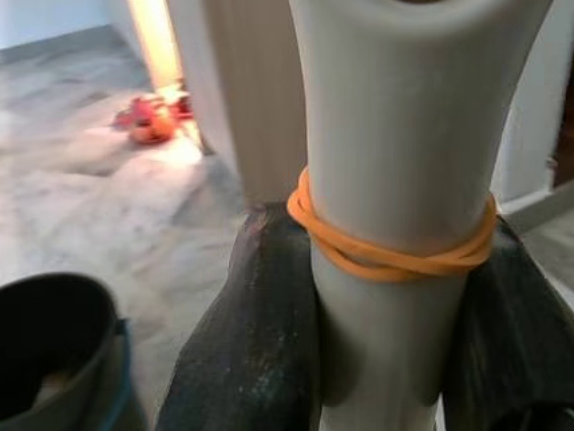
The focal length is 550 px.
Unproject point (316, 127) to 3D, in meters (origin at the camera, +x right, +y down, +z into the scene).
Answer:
(0.003, -0.010, 0.060)

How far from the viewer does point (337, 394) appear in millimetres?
79

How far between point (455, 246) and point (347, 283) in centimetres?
1.3

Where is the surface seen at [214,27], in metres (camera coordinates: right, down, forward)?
(-0.151, -0.395, 1.138)

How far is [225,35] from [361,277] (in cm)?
116.9

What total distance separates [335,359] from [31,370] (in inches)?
40.34

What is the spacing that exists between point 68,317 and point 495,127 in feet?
3.285

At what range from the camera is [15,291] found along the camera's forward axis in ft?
3.016

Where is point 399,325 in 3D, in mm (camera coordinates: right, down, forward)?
(14, 14, 67)

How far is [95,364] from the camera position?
0.818 metres

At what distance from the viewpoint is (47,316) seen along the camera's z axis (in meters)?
0.956

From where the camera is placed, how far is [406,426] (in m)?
0.086

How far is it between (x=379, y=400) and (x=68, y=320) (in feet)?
3.208

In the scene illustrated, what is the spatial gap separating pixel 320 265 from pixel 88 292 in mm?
924

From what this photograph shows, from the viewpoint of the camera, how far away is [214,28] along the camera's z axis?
3.740 ft

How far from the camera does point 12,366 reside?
0.948 meters

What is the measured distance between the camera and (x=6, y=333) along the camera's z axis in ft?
3.065

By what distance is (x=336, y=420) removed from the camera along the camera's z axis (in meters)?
0.084
